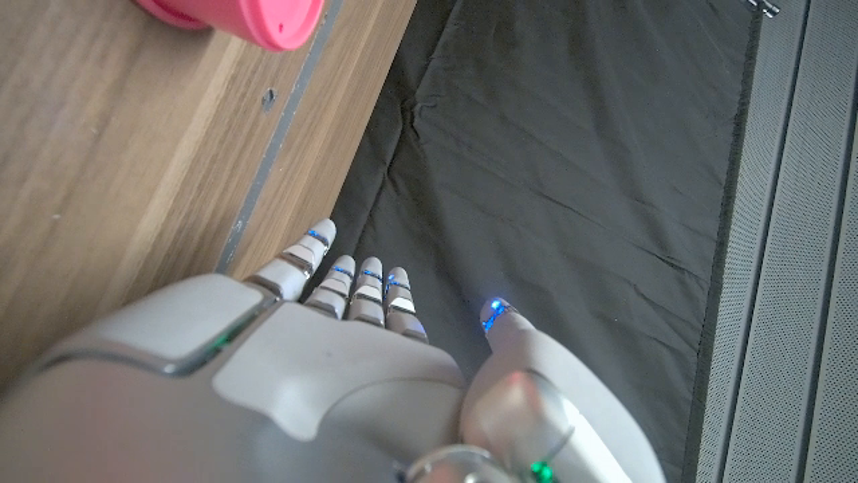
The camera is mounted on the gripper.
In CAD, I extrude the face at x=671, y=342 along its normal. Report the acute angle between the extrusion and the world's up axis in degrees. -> 87
